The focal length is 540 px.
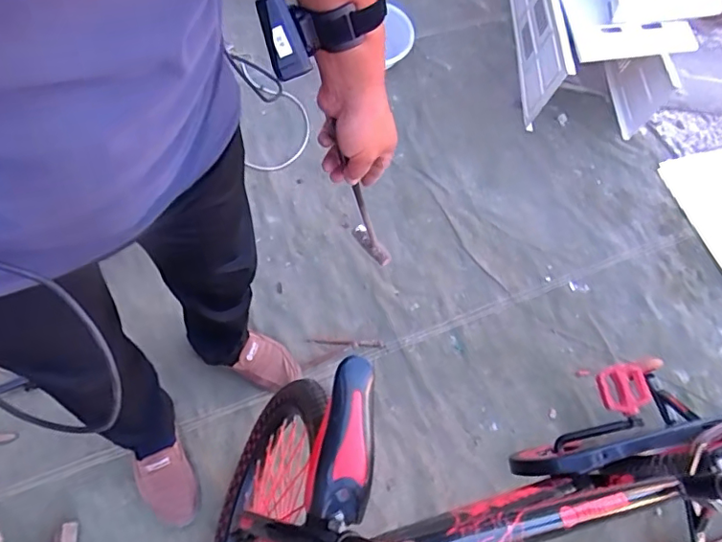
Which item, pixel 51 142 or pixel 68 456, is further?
pixel 68 456

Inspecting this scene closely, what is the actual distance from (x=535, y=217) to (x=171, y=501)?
1100 mm

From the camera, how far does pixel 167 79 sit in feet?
1.016

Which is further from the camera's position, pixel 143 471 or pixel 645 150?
pixel 645 150

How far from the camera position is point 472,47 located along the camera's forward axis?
173.9cm

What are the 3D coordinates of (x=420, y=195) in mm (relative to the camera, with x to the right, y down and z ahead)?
(164, -206, 1471)

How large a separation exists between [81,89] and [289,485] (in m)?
0.808

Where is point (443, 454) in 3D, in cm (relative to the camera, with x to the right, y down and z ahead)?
(17.9, 39.6, 116.1)

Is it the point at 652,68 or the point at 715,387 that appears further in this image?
the point at 652,68

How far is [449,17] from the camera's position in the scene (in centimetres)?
178.9

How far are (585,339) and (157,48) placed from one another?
4.065ft

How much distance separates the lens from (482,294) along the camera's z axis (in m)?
1.356

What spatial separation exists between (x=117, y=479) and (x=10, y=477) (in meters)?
0.198

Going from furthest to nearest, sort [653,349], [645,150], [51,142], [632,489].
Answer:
1. [645,150]
2. [653,349]
3. [632,489]
4. [51,142]

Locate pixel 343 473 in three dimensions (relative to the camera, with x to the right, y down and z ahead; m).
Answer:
(-0.022, 0.246, 0.655)

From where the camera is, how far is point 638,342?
1.295 m

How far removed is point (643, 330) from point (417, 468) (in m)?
0.658

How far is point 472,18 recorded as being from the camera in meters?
1.793

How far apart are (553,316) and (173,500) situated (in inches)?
37.39

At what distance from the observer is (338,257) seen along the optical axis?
1.368m

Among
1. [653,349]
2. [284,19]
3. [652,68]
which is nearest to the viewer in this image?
[284,19]

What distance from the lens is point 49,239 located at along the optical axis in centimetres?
39.1

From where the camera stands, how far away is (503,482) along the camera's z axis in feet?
3.691
